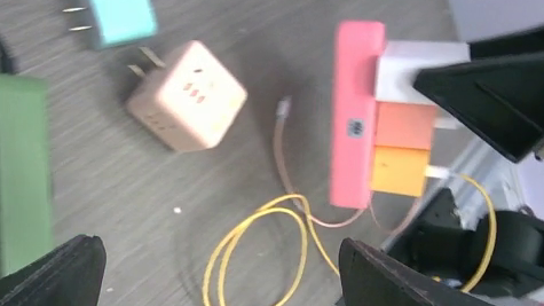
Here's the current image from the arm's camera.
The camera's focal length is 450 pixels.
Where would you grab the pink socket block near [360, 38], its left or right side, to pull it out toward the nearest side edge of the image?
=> right
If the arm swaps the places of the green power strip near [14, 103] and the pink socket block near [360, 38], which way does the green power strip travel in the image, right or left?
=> right
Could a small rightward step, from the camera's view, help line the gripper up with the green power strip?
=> no
